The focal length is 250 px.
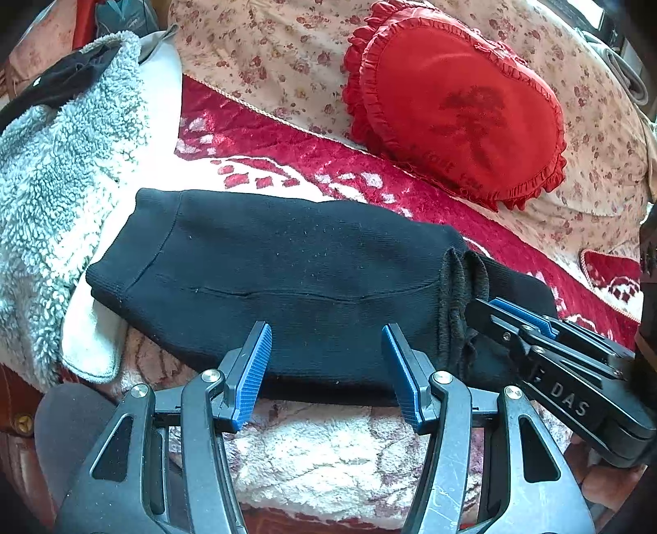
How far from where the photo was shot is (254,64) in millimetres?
366

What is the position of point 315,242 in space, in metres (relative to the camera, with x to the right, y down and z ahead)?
(-0.007, -0.020, 0.185)

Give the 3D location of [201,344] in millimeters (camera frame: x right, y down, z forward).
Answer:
(-73, 44, 131)

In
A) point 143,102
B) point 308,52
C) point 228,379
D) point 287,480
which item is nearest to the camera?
point 228,379

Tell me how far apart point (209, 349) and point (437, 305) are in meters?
0.16

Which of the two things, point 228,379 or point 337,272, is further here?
point 337,272

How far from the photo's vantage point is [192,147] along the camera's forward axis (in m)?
0.28

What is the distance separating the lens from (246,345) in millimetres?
96

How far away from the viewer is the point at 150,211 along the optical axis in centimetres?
17.4

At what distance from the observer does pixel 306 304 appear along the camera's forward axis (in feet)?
0.53

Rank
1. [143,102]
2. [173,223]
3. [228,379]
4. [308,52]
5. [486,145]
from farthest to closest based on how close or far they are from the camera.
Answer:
1. [308,52]
2. [486,145]
3. [143,102]
4. [173,223]
5. [228,379]

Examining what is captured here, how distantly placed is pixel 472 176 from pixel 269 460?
0.44 meters

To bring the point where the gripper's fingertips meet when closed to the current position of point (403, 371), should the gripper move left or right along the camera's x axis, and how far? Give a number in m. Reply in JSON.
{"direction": "right", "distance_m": 0.028}

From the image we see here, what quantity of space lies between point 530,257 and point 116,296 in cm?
45.6

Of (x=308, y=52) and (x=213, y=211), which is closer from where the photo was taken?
(x=213, y=211)

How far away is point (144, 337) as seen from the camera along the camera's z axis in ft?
0.51

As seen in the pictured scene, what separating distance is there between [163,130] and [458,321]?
373mm

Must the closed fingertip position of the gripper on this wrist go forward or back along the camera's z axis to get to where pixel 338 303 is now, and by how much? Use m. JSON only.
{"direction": "forward", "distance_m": 0.037}

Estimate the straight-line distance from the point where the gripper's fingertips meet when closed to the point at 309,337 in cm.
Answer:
2.3

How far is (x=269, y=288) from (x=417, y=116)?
0.32 meters

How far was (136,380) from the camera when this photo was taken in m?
0.14

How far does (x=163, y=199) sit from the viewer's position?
0.18 metres

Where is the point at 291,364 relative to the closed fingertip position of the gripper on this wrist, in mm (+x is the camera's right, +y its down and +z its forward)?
(-19, 20, 6)

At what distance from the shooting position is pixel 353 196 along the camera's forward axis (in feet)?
0.80

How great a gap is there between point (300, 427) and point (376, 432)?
0.05m

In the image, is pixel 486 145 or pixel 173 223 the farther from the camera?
pixel 486 145

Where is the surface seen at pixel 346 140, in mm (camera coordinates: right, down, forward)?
(39, -232, 416)
